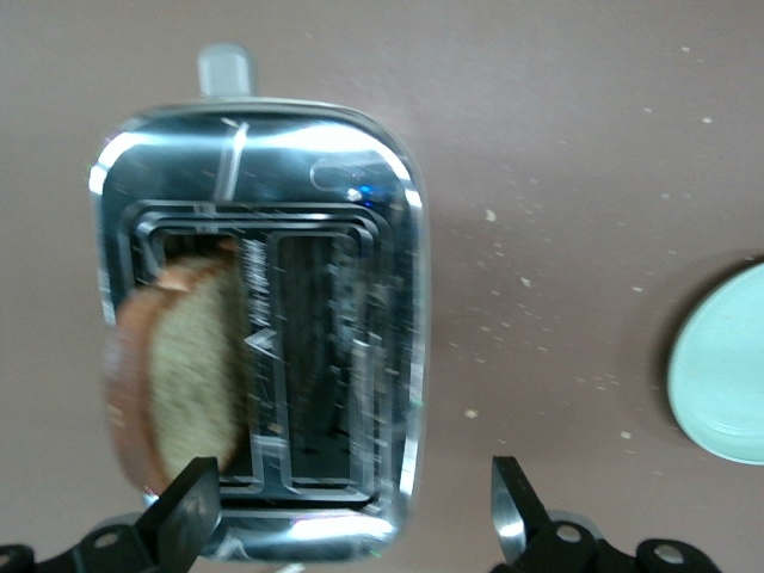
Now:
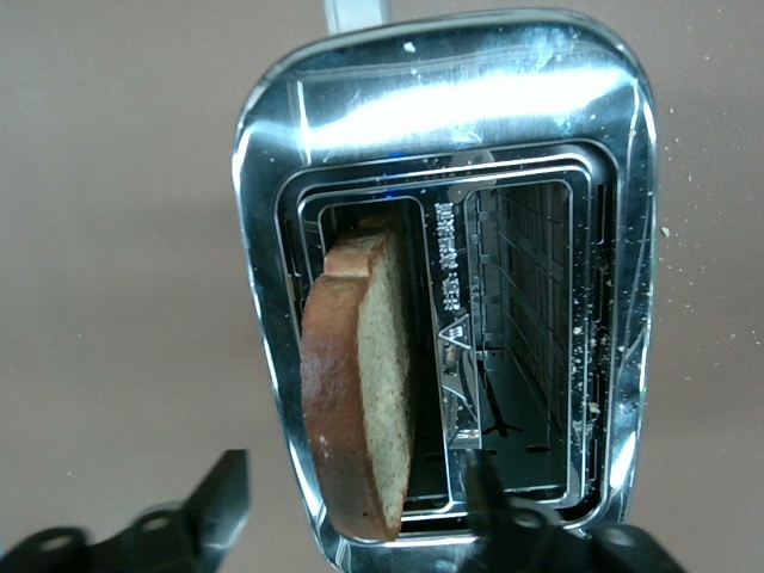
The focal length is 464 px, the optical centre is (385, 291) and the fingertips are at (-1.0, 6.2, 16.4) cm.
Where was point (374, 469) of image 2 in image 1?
[158, 439]
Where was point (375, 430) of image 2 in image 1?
[168, 409]
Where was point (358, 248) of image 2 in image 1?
[186, 268]
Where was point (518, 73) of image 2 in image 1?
[309, 151]
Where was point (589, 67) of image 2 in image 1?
[361, 153]
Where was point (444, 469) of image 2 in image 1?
[250, 455]
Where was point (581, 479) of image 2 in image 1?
[369, 476]
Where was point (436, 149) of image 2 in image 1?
[248, 200]
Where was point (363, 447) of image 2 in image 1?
[145, 418]
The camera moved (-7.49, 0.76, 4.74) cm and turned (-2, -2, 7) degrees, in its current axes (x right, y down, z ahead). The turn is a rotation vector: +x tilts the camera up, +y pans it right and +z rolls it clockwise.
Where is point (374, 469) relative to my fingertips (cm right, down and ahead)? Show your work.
In image 1: (158, 439)
Lens distortion: small
Corrected for the turn = (158, 439) rotated by (2, 2, -7) degrees = (198, 444)
Disparity in x = 198 − 374 = -176 px
Pixels from centre = 198 − 385 = -187 px
Depth = (focal length × move right − pixels from centre × move ahead) ÷ disparity = (464 × (-7.49) − (-187) × 4.74) ÷ (-176) = (-3475.36 − (-886.38)) ÷ (-176) = -2588.98 ÷ (-176) = 14.7 cm
Right of the camera = (x − centre x) × depth ÷ focal length = (374 − 385) × 14.7 ÷ 464 = -0.3 cm
Down from the camera = (y − centre y) × depth ÷ focal length = (469 − 291) × 14.7 ÷ 464 = 5.6 cm
From the fingertips = (right, down, depth) − fingertips = (-0.3, 5.6, 14.7) − (-1.0, 6.2, 16.4) = (0.7, -0.6, -1.7) cm
Would the fingertips close on that exact spot? yes
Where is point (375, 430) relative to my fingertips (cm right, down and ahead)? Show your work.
In image 1: (168, 409)
Lens distortion: small
Corrected for the turn = (168, 409) rotated by (2, 2, -7) degrees = (204, 414)
Disparity in x = 204 − 375 = -171 px
Pixels from centre = 204 − 385 = -181 px
Depth = (focal length × move right − pixels from centre × move ahead) ÷ disparity = (464 × (-7.49) − (-181) × 4.74) ÷ (-171) = (-3475.36 − (-857.94)) ÷ (-171) = -2617.42 ÷ (-171) = 15.3 cm
Right of the camera = (x − centre x) × depth ÷ focal length = (375 − 385) × 15.3 ÷ 464 = -0.3 cm
Down from the camera = (y − centre y) × depth ÷ focal length = (430 − 291) × 15.3 ÷ 464 = 4.6 cm
From the fingertips = (right, down, depth) − fingertips = (-0.3, 4.6, 15.3) − (-1.0, 6.2, 16.4) = (0.7, -1.6, -1.1) cm
Would the fingertips close on that exact spot? maybe
